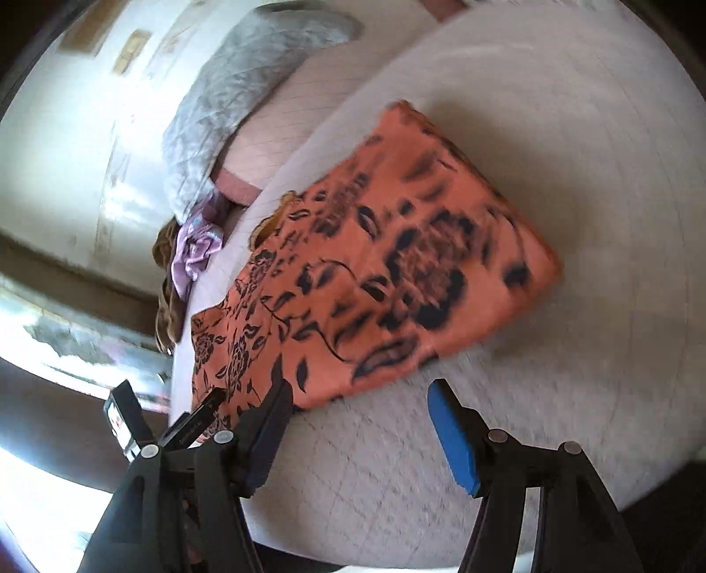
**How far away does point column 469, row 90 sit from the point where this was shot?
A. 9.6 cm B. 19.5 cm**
B

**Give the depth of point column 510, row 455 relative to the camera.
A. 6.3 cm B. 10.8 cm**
A

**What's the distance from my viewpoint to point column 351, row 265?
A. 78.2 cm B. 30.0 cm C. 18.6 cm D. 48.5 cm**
C

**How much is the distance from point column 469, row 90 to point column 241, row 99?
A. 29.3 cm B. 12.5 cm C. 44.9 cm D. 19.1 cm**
C

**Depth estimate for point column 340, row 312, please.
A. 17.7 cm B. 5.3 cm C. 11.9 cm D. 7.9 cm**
A

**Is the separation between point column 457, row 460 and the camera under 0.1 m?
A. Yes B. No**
A

